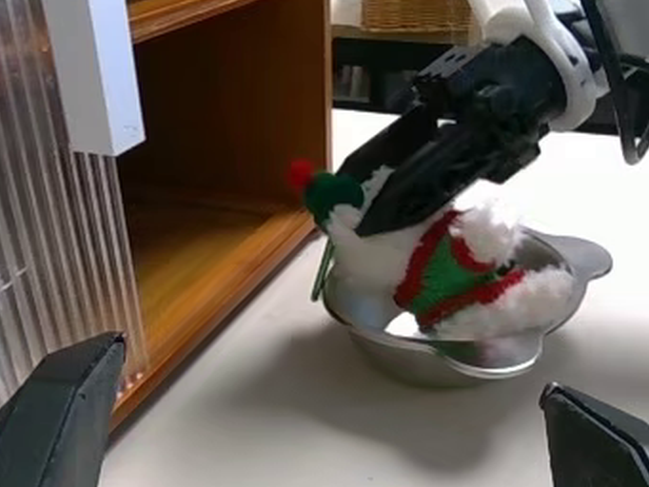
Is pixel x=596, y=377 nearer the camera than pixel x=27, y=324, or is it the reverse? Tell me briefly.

pixel x=27, y=324

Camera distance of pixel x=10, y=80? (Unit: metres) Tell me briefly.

0.238 metres.

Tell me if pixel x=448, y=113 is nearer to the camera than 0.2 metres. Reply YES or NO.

NO

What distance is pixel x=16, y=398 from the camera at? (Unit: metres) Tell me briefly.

Roughly 0.081 metres.

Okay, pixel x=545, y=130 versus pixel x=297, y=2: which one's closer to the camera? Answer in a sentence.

Pretty sure it's pixel x=545, y=130.

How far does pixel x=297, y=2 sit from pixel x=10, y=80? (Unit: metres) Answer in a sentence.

I get 0.221 metres.

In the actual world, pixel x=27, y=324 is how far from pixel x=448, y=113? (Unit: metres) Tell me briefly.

Approximately 0.207 metres.

